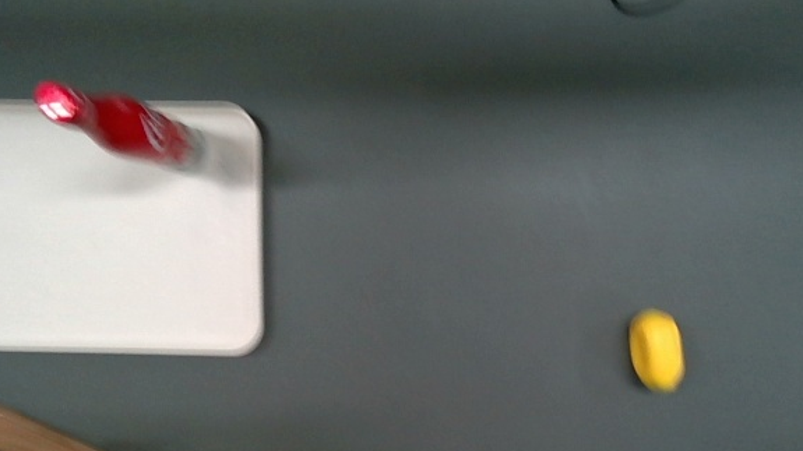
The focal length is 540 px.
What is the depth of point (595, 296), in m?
0.586
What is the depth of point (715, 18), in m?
0.562
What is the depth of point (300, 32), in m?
0.563
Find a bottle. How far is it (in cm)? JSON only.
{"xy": [122, 123], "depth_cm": 45.9}
